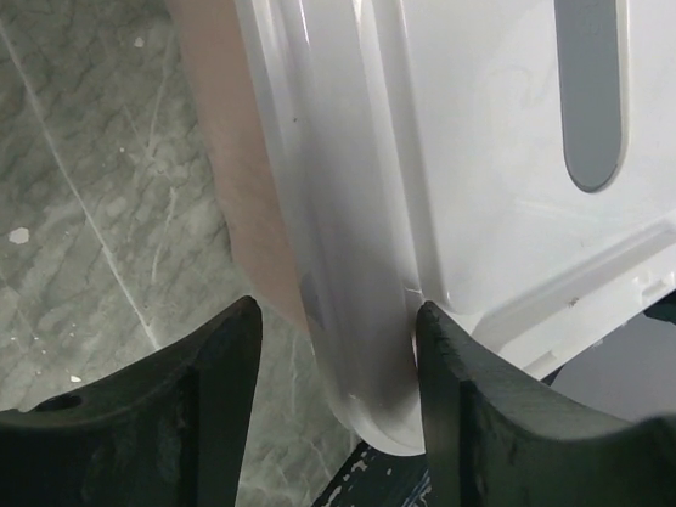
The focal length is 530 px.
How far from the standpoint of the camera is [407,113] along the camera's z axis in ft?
0.426

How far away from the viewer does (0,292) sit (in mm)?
222

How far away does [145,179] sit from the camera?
24.4 centimetres

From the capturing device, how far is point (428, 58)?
13.0 centimetres

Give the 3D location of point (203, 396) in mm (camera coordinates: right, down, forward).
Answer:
(-23, 25, 93)

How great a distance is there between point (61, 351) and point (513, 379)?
0.214 meters

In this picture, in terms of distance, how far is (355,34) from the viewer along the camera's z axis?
0.118m

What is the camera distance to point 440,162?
0.139 metres

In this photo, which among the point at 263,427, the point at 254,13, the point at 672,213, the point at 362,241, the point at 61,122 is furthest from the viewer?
the point at 263,427

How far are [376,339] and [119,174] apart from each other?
159 millimetres

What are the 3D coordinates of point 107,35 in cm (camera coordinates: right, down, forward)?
(-9.9, -9.4, 22.7)

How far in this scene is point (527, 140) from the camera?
154 mm

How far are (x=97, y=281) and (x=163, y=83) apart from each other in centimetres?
9.5

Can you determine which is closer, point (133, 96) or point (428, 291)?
point (428, 291)

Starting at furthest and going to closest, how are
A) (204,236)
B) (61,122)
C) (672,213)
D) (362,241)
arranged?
(204,236) > (61,122) > (672,213) > (362,241)

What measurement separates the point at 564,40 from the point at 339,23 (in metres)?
0.079

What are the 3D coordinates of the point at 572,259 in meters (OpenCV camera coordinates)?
(0.080, 0.002, 0.176)

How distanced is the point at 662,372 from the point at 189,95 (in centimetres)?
59.7

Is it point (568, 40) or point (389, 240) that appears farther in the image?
point (568, 40)

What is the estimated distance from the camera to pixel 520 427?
0.060 metres

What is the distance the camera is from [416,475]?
36.4 centimetres

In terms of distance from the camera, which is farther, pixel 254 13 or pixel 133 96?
pixel 133 96

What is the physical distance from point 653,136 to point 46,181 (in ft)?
0.787
